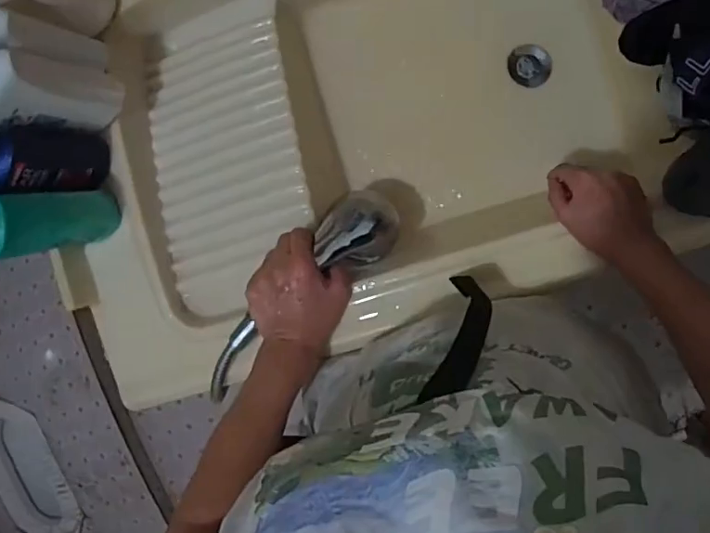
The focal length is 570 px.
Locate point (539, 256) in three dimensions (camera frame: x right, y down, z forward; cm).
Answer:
(18.2, -1.0, 54.6)

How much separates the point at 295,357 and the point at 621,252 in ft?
1.031

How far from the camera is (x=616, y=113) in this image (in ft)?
2.249

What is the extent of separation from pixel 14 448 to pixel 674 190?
1819 mm

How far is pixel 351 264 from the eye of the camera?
606mm

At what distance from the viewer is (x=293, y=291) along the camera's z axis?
0.548 metres

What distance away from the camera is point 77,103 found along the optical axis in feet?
1.747

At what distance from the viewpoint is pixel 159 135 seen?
0.655m

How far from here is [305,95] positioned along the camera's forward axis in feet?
2.407

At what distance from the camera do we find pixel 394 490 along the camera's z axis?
0.853 ft

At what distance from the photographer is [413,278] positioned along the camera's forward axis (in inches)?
22.92

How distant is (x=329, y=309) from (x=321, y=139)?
0.274 metres

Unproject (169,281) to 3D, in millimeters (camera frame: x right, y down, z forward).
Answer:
(-215, 16, 634)

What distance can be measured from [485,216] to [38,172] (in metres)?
0.538

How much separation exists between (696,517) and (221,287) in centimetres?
52.7

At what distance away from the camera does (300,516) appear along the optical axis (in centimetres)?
26.0

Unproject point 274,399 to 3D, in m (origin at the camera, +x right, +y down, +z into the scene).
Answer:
(-0.073, 0.114, 0.487)
